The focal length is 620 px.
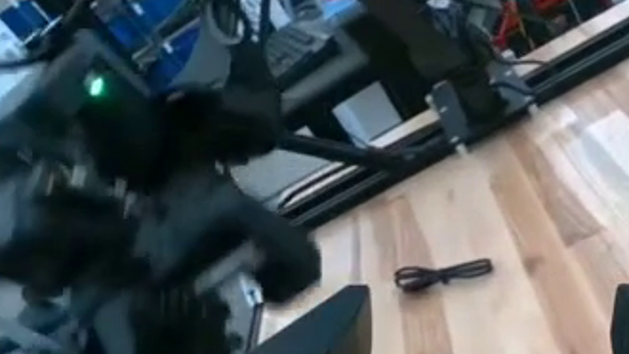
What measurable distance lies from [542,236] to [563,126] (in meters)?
0.206

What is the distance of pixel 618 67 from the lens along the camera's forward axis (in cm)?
77.1

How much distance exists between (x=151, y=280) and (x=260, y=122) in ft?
0.506

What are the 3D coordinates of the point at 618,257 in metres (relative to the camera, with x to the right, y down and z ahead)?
(0.267, 0.071, 0.507)

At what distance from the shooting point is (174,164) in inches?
15.11

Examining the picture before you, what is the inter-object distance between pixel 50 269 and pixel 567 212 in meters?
0.476

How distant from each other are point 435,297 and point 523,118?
0.328 m

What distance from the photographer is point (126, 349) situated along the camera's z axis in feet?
0.975

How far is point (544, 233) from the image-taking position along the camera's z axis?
59.9 cm

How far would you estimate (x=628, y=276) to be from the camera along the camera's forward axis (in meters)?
0.482

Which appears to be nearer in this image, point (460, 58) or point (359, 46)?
point (460, 58)

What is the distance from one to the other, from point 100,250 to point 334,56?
106.9 centimetres

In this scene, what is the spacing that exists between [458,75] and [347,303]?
2.324 ft

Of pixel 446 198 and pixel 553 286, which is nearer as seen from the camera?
pixel 553 286

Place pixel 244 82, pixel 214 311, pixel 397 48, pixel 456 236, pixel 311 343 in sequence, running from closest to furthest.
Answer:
pixel 311 343, pixel 214 311, pixel 244 82, pixel 456 236, pixel 397 48

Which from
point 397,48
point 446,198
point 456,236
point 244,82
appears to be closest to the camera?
point 244,82

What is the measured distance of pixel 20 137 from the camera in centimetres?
34.5

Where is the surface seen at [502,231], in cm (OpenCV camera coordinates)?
(20.3, 5.8, 64.6)

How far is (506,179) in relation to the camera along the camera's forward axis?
722 mm

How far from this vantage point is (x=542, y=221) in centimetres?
61.5

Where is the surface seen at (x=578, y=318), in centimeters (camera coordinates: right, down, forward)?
(21.8, 11.8, 48.0)

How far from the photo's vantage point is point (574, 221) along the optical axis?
58.2 centimetres
